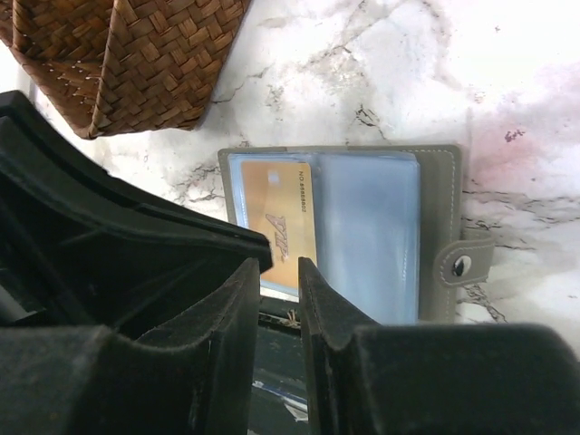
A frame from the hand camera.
1. Along the approach direction, how far must the gripper still advance to reach the card holder at pixel (436, 217)? A rough figure will do.
~4 cm
2. How far does the hand have to reach forward to get level with the orange credit card at pixel (282, 213)? A rough figure will do.
~7 cm
3. left or right to line up w/ the card holder at pixel (436, 217)?
right
